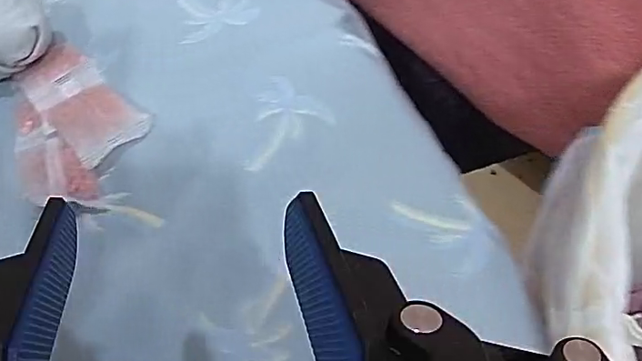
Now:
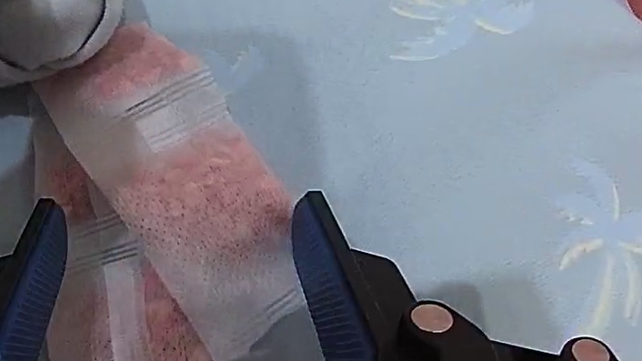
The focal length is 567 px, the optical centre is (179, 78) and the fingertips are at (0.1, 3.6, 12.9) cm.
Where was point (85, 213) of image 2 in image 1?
[36, 127]
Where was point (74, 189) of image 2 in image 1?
[31, 118]
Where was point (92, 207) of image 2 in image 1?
[40, 121]
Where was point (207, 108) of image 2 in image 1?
[91, 78]
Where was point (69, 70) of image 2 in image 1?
[28, 65]
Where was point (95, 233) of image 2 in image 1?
[41, 130]
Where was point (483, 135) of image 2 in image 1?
[220, 70]
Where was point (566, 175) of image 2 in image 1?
[265, 83]
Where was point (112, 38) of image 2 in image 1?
[47, 49]
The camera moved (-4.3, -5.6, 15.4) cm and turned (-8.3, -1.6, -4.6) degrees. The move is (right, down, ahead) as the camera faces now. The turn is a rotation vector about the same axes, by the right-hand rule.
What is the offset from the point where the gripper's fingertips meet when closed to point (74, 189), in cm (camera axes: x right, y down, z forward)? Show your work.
In image 1: (31, 118)
Lens distortion: small
Corrected for the turn = (31, 118) rotated by (8.3, 1.6, 4.6) degrees = (48, 24)
Disparity in y = 24 - 189 = -165 px
Pixels from centre = 24 - 78 = -54 px
Depth = (focal length · move down - pixels from centre · move ahead) / disparity = (567 · (-5.6) - (-54) · 15.4) / (-165) = (-3175.2 - (-831.6)) / (-165) = -2343.6 / (-165) = 14.2 cm
Right of the camera = (x - centre x) · depth / focal length = (74 - 179) · 14.2 / 567 = -2.6 cm
Down from the camera = (y - centre y) · depth / focal length = (189 - 78) · 14.2 / 567 = 2.8 cm
Offset = (right, down, depth) - fingertips = (-2.6, 2.8, 14.2) - (0.1, 3.6, 12.9) = (-2.7, -0.8, 1.3) cm
Between the fingers? maybe
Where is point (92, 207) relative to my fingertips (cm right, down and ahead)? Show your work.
In image 1: (40, 121)
Lens distortion: small
Corrected for the turn = (40, 121) rotated by (8.3, 1.6, 4.6) degrees = (57, 28)
Disparity in y = 28 - 207 = -179 px
Pixels from centre = 28 - 78 = -50 px
Depth = (focal length · move down - pixels from centre · move ahead) / disparity = (567 · (-5.6) - (-50) · 15.4) / (-179) = (-3175.2 - (-770)) / (-179) = -2405.2 / (-179) = 13.4 cm
Right of the camera = (x - centre x) · depth / focal length = (92 - 179) · 13.4 / 567 = -2.1 cm
Down from the camera = (y - centre y) · depth / focal length = (207 - 78) · 13.4 / 567 = 3.0 cm
Offset = (right, down, depth) - fingertips = (-2.1, 3.0, 13.4) - (0.1, 3.6, 12.9) = (-2.2, -0.6, 0.5) cm
Between the fingers? maybe
